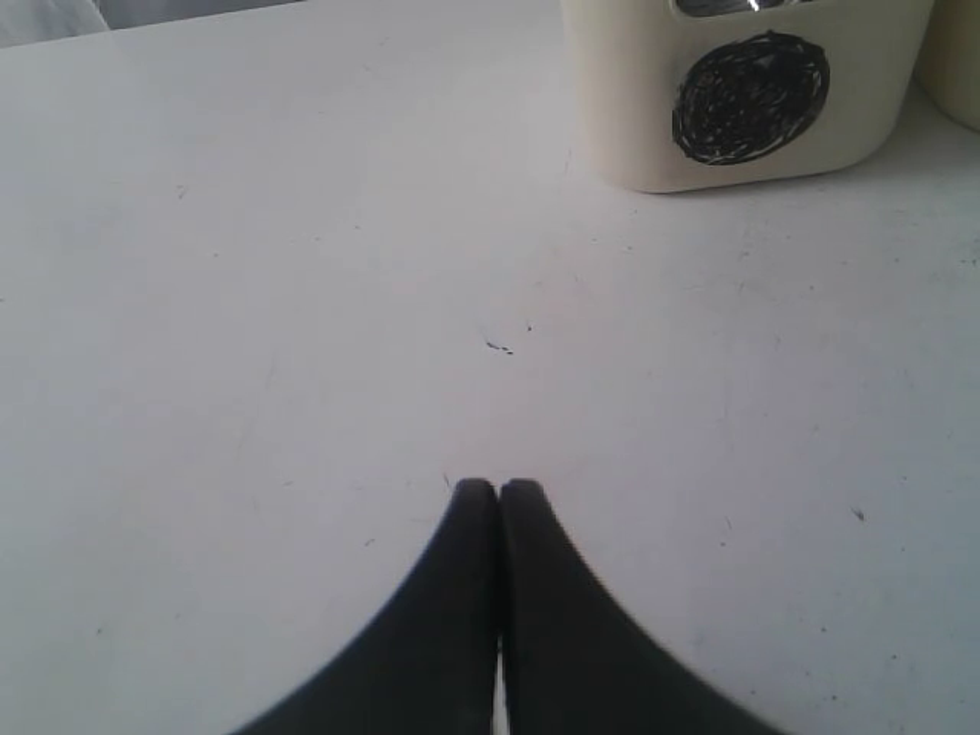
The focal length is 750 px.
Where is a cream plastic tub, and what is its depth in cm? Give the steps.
Position in the image: (790, 91)
Edges: (579, 95), (902, 95)
Apparent size = 902 − 579 = 323 px
Real size ≈ 14.4 cm
Distance = focal length × real size ÷ apparent size = 750 × 14.4 ÷ 323 = 33.4 cm
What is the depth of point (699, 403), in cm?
28.3
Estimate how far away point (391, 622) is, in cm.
7.7
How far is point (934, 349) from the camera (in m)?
0.285
